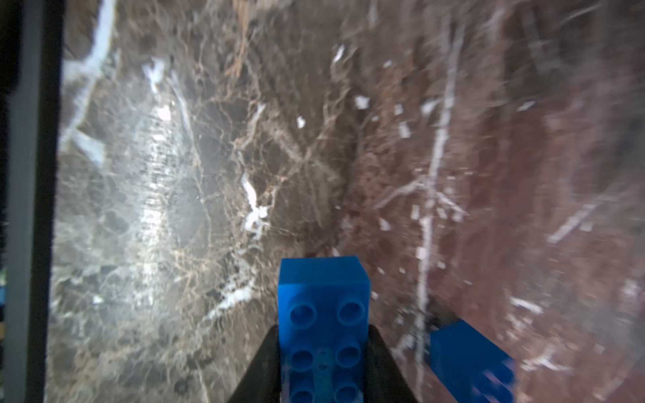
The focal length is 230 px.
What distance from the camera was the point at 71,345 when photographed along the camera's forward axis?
4.36 inches

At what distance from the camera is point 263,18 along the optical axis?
0.11 m

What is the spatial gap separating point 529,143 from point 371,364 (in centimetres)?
18.3

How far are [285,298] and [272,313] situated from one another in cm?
7.1

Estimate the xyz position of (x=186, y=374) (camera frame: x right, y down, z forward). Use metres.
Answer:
(-0.075, 0.089, 0.128)

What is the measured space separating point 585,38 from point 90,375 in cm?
36.0

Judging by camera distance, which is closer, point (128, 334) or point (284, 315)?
point (284, 315)

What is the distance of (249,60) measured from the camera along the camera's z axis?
0.354 feet

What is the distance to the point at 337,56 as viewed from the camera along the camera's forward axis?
4.62 inches

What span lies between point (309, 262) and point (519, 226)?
0.594 feet

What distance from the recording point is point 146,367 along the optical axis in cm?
12.2

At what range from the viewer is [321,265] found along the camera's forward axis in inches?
3.36

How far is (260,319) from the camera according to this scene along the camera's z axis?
0.13m

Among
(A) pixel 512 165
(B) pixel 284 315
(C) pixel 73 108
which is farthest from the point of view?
(A) pixel 512 165

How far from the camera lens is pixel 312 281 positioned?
2.94 inches

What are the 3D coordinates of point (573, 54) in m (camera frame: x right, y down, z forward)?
(0.177, -0.099, 0.157)

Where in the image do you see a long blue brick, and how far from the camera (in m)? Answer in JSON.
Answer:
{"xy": [323, 299], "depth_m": 0.074}

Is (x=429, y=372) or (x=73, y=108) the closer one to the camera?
(x=73, y=108)
